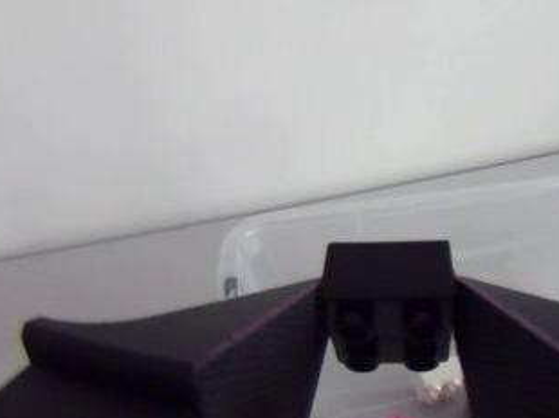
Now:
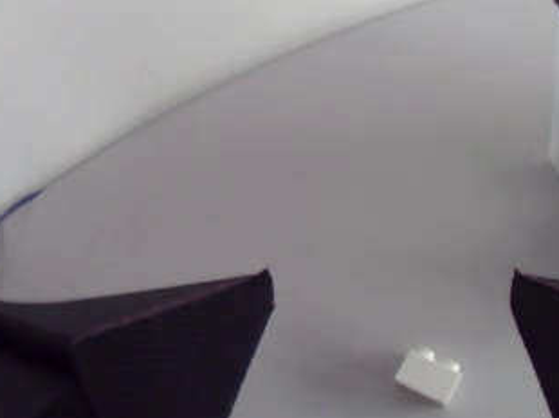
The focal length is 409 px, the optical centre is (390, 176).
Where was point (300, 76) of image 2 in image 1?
[141, 259]
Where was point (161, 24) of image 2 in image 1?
[40, 179]
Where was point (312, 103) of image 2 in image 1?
[139, 291]
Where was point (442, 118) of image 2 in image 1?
hidden
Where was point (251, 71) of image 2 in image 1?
[111, 238]
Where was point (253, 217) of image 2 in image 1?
hidden
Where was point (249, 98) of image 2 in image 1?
[99, 266]
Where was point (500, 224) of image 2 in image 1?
out of view
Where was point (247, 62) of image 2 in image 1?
[110, 229]
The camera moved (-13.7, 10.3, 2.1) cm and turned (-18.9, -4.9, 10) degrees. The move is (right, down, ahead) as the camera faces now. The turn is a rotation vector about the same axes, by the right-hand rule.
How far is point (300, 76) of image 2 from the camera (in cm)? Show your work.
In image 1: (141, 259)
Lens distortion: too large to triangulate
Depth ≈ 39.8 cm
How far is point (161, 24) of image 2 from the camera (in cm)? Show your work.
In image 1: (40, 179)
Lens distortion: too large to triangulate
Depth ≈ 33.2 cm
